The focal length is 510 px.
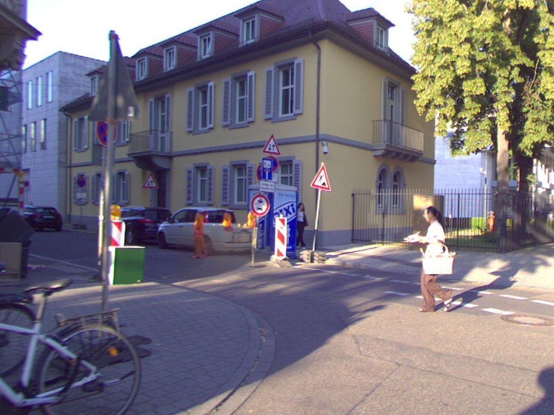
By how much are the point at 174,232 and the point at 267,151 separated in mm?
4290

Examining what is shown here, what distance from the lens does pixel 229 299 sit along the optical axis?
8368mm

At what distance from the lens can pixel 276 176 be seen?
61.7 ft

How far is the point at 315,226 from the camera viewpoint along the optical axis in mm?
19508

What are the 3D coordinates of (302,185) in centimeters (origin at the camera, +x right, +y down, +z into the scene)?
(104, -84, 2006)

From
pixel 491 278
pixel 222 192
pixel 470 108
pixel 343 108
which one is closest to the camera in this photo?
pixel 491 278

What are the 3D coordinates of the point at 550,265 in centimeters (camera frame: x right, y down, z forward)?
(741, 154, 1302)

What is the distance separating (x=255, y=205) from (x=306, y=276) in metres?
3.41

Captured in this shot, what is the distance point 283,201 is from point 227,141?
8717 millimetres

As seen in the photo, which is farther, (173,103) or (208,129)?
(173,103)

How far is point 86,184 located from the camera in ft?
118

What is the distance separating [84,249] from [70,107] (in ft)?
71.0

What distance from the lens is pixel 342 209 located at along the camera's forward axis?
65.9 ft

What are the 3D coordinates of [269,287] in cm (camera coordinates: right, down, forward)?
(-13, 150, 1003)

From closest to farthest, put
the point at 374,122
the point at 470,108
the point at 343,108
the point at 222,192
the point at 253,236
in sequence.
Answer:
the point at 253,236
the point at 470,108
the point at 343,108
the point at 374,122
the point at 222,192

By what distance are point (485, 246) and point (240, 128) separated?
1157cm

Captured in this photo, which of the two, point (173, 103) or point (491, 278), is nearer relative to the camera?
point (491, 278)

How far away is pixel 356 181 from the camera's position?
20.9 metres

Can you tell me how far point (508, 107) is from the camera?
18.4m

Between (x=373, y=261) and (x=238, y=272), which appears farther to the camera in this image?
(x=373, y=261)

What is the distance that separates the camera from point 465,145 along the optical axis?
2037cm

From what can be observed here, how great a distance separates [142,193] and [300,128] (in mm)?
13343

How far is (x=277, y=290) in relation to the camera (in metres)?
9.74
